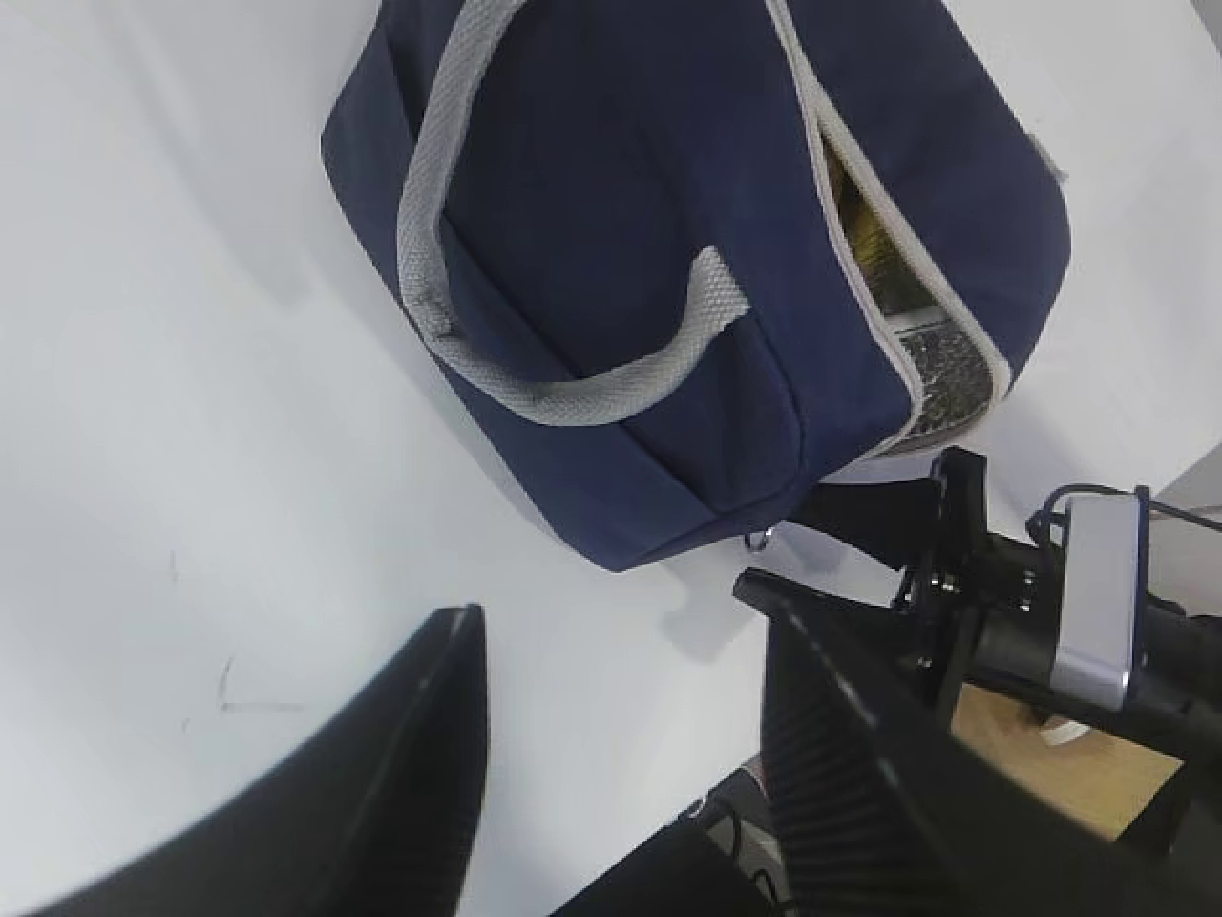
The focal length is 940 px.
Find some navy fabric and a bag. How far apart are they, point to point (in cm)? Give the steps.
Navy fabric: at (638, 134), depth ≈ 26.0 cm
Bag: at (728, 249), depth ≈ 25.1 cm
Difference in the image plane ≈ 4.1 cm
Depth difference = 26.0 − 25.1 = 0.9 cm
Straight-line distance = √(difference in the image plane² + depth difference²) = √(4.1² + 0.9²) = 4.2 cm
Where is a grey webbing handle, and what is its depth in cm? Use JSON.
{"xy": [600, 400], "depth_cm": 28.5}
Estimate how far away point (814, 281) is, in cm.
26.8
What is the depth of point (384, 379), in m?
0.422
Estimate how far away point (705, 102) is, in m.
0.254
